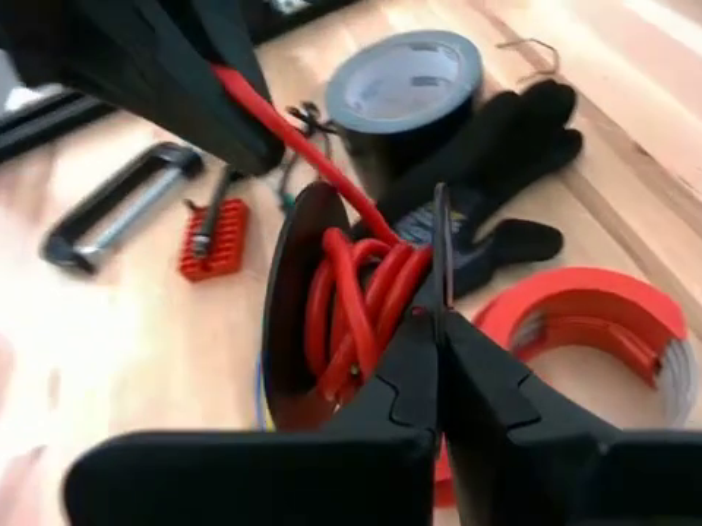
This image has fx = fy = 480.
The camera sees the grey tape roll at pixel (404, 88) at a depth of 35.7 centimeters.
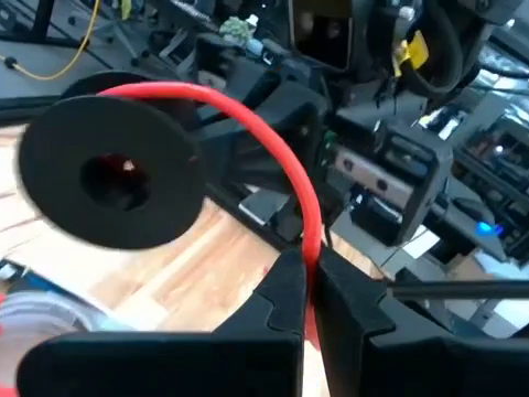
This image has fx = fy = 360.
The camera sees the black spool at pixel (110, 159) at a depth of 12.9 centimeters.
